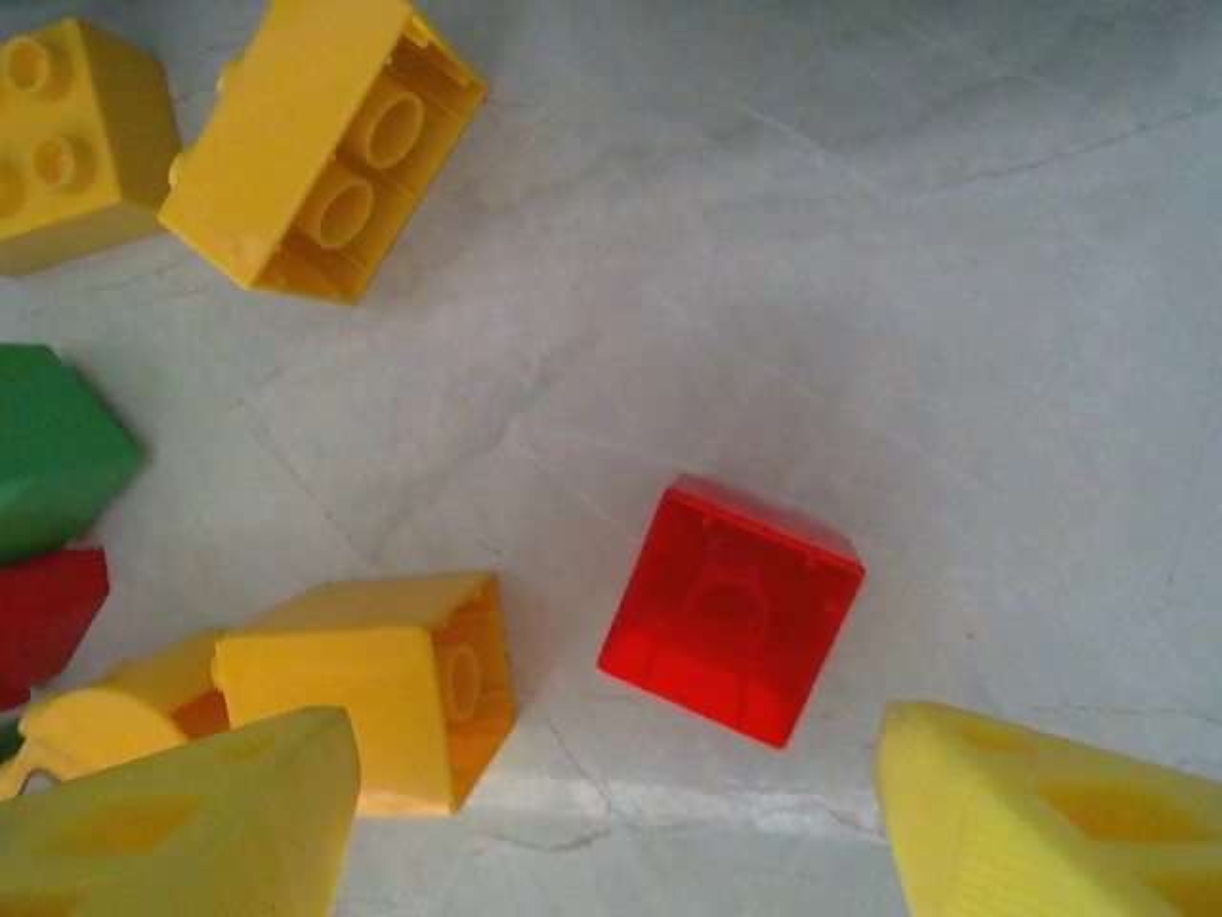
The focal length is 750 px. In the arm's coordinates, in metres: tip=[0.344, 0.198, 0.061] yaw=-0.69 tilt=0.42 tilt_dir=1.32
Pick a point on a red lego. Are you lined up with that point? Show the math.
Red lego: at (739, 593)
Where the gripper would land: (642, 672)
Gap right in the picture ~ 0.015 m
Gap up in the picture ~ 0.014 m
Picture right, in the arm's axes = (cos(yaw), sin(yaw)) = (cos(-0.69), sin(-0.69)) = (0.771, -0.637)
Picture up, in the arm's axes = (-sin(yaw), cos(yaw)) = (0.637, 0.771)
Move = gap right * picture right + gap up * picture up = 0.015 * (0.771, -0.637) + 0.014 * (0.637, 0.771) = (0.020, 0.001) m
New position = tip + move = (0.344, 0.198) + (0.020, 0.001) = (0.364, 0.199) m
Length of the move = sqrt(0.020**2 + 0.001**2) = 0.02002 m
Lined up (within 0.02 m)? 0.02002 >= 0.02, so no
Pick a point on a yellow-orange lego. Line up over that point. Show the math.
Yellow-orange lego: at (405, 654)
Where the gripper would land: (642, 672)
Gap right in the picture ~ -0.036 m
Gap up in the picture ~ 0.004 m
Picture right, in the arm's axes = (cos(yaw), sin(yaw)) = (cos(-0.69), sin(-0.69)) = (0.771, -0.637)
Picture up, in the arm's axes = (-sin(yaw), cos(yaw)) = (0.637, 0.771)
Move = gap right * picture right + gap up * picture up = -0.036 * (0.771, -0.637) + 0.004 * (0.637, 0.771) = (-0.025, 0.026) m
New position = tip + move = (0.344, 0.198) + (-0.025, 0.026) = (0.319, 0.224) m
Length of the move = sqrt((-0.025)**2 + 0.026**2) = 0.036 m
Lined up to begin with (within 0.02 m)? 0.036 >= 0.02, so no
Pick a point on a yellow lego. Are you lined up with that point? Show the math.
Yellow lego: at (346, 104)
Where the gripper would land: (642, 672)
Gap right in the picture ~ -0.040 m
Gap up in the picture ~ 0.085 m
Picture right, in the arm's axes = (cos(yaw), sin(yaw)) = (cos(-0.69), sin(-0.69)) = (0.771, -0.637)
Picture up, in the arm's axes = (-sin(yaw), cos(yaw)) = (0.637, 0.771)
Move = gap right * picture right + gap up * picture up = -0.040 * (0.771, -0.637) + 0.085 * (0.637, 0.771) = (0.023, 0.091) m
New position = tip + move = (0.344, 0.198) + (0.023, 0.091) = (0.367, 0.289) m
Length of the move = sqrt(0.023**2 + 0.091**2) = 0.094 m
Lined up (within 0.02 m)? 0.094 >= 0.02, so no
